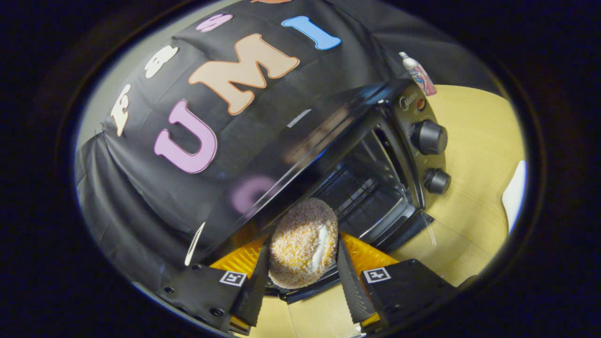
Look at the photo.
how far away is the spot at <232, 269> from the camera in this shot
7.2 centimetres.

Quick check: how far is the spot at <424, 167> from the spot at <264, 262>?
17.2 centimetres.

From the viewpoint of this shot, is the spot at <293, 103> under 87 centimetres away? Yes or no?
Yes.

